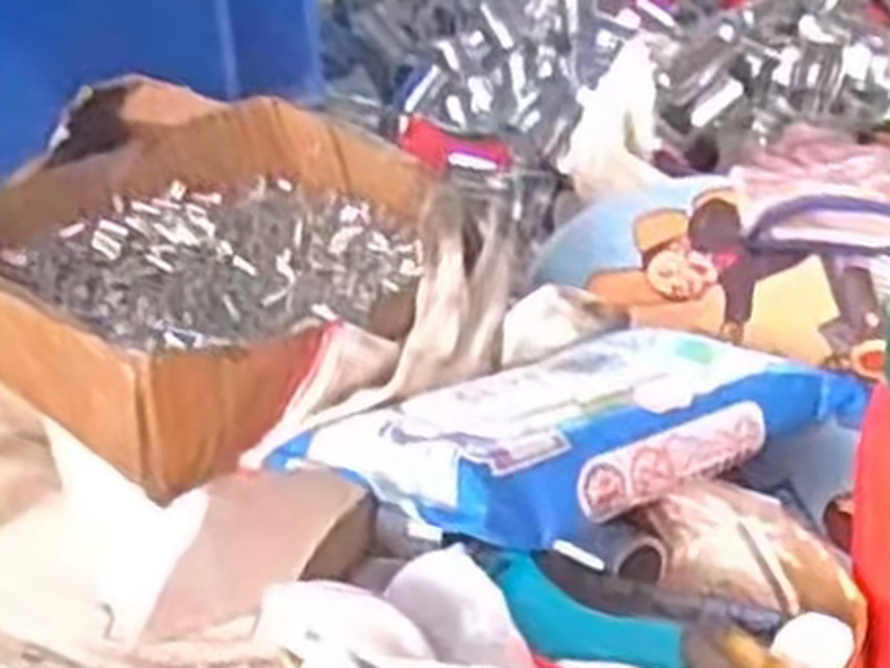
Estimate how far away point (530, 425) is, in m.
0.47
